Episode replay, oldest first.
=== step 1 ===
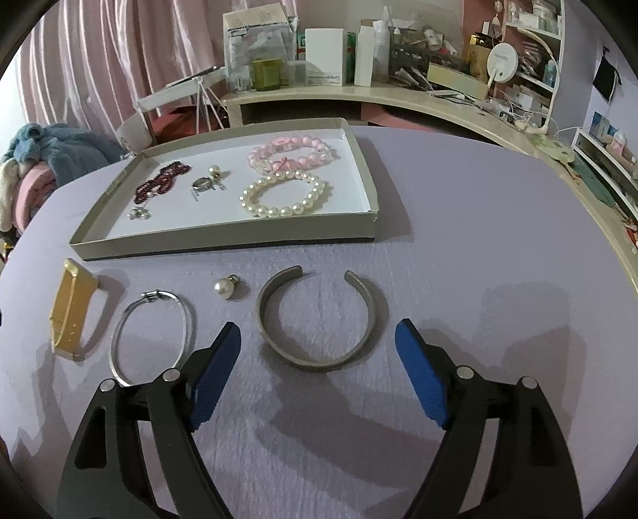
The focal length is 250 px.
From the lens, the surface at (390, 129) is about 31.6 cm away.
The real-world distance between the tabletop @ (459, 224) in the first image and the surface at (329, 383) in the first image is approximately 16.5 cm.
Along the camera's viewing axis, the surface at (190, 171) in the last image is 25.6 cm out.
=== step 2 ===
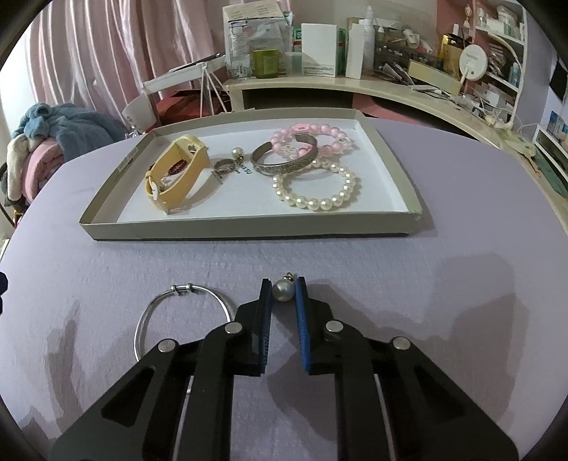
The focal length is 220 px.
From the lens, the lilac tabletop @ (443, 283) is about 12.1 cm away.
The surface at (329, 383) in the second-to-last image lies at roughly 11.4 cm from the camera.
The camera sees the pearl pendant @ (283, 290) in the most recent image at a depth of 12.0 cm.
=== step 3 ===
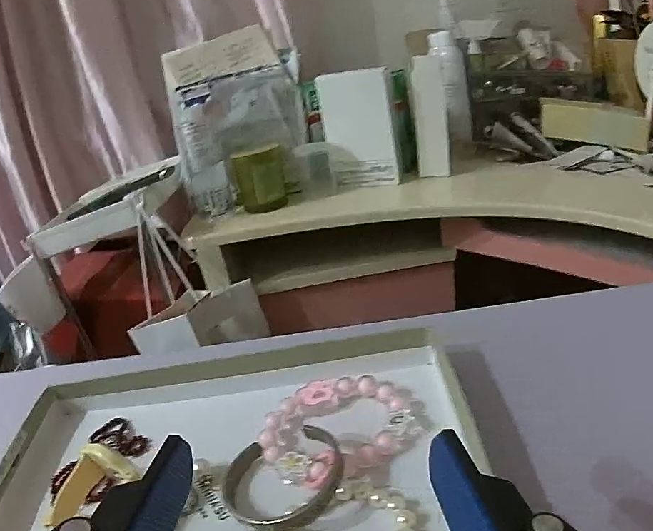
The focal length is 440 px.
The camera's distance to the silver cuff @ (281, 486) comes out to 21.2 cm.
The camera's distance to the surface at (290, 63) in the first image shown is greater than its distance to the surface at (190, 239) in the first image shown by 36.9 cm.
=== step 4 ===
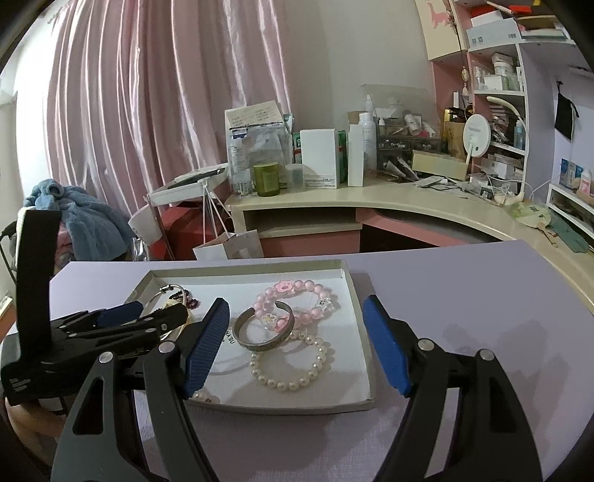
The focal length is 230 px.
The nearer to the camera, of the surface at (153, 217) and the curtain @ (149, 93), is the surface at (153, 217).
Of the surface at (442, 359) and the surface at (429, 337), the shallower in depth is the surface at (442, 359).
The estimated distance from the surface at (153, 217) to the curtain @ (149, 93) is 63.9 cm.
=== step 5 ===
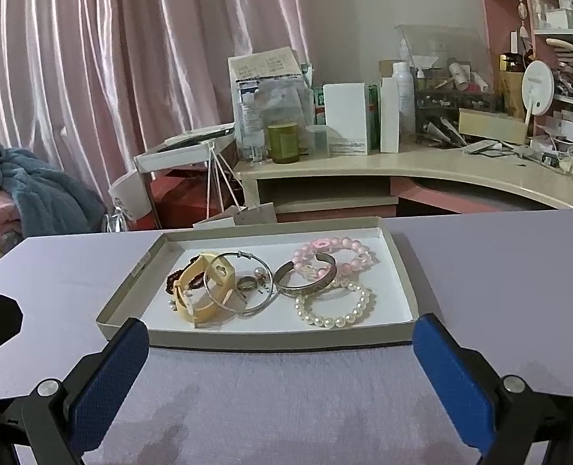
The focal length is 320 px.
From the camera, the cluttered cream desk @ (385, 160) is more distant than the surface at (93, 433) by 68.7 cm.
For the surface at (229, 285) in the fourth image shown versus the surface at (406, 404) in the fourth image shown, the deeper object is the surface at (229, 285) in the fourth image shown.
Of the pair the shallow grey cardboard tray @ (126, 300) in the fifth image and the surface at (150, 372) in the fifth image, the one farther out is the shallow grey cardboard tray @ (126, 300) in the fifth image.
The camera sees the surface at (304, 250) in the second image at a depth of 14.8 cm.
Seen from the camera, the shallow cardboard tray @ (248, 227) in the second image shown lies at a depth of 14.1 cm.
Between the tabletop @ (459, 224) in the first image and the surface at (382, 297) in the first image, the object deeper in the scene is the tabletop @ (459, 224) in the first image.
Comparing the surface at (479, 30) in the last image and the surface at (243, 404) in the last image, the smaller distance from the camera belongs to the surface at (243, 404) in the last image.
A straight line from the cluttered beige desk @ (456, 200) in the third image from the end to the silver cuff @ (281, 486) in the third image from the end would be 48.5 cm long.
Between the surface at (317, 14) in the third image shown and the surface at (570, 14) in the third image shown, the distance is 60.0 cm.
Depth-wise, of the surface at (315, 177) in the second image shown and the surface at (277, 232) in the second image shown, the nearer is the surface at (277, 232) in the second image shown.
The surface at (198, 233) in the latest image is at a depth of 42.4 cm.
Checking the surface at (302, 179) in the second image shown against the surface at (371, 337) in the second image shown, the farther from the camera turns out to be the surface at (302, 179) in the second image shown.
